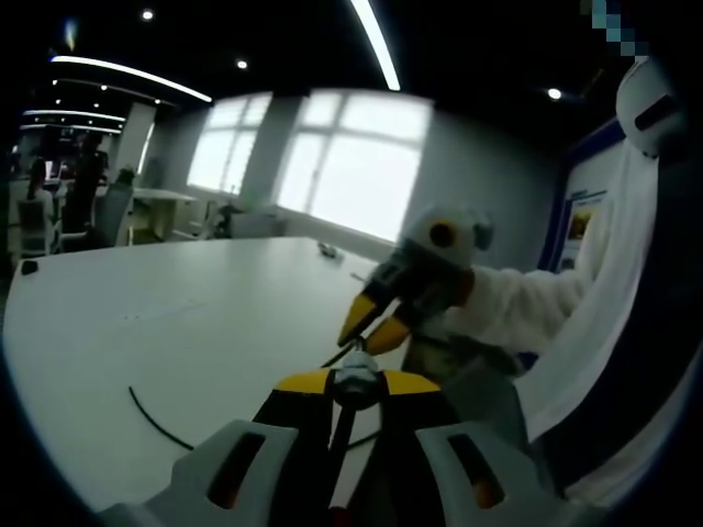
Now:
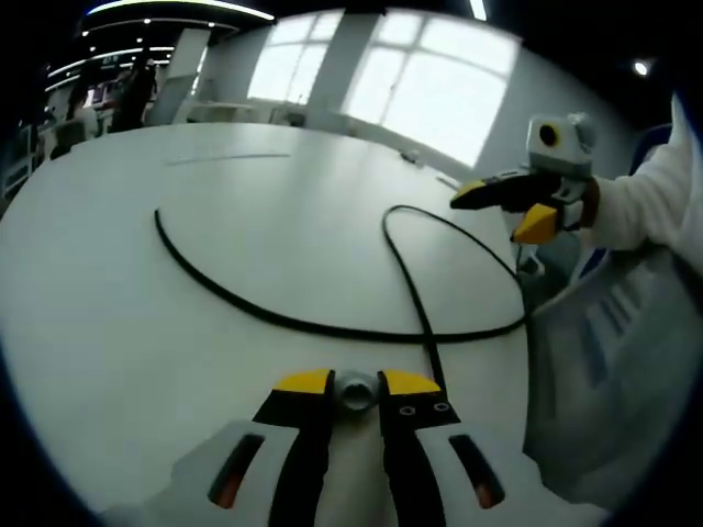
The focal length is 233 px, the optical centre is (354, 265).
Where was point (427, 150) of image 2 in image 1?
[350, 234]
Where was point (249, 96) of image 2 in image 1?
[189, 183]
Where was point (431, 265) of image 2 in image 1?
hidden
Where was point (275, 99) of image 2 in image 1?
[211, 188]
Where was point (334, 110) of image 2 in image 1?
[264, 201]
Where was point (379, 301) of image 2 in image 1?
hidden
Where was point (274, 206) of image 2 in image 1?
[196, 380]
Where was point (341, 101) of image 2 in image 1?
[269, 191]
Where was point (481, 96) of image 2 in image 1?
[398, 170]
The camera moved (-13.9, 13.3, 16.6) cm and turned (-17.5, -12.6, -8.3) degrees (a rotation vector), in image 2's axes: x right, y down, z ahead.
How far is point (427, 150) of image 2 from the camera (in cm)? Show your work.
Same point in image 1: (350, 234)
Lens distortion: too large to triangulate
Depth ≈ 210.5 cm
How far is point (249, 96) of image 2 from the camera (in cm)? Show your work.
Same point in image 1: (189, 183)
Lens distortion: too large to triangulate
Depth ≈ 297.6 cm
